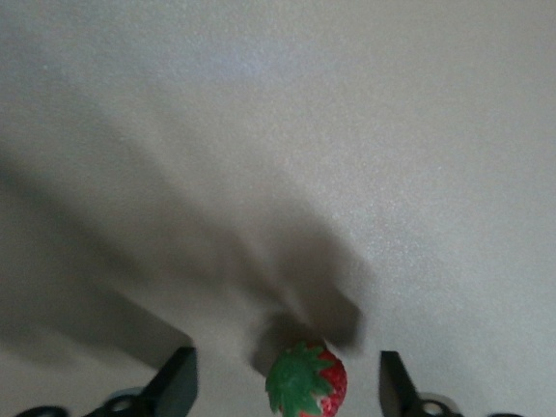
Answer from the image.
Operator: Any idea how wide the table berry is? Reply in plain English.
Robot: Looks like 2.9 cm.
